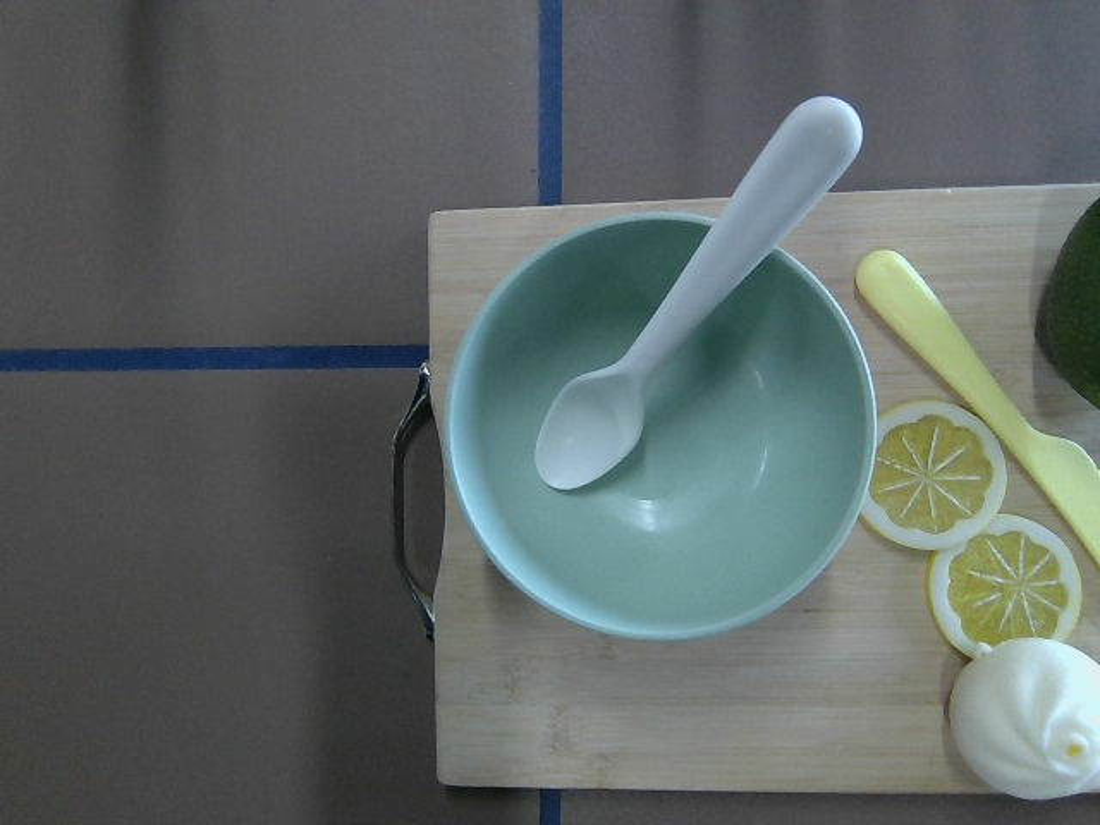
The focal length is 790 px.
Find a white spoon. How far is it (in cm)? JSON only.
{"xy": [705, 284], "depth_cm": 25.3}
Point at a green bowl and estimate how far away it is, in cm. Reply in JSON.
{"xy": [688, 516], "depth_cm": 29.9}
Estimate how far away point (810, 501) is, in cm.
26.5
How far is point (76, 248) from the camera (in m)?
0.360
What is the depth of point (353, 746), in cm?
34.7
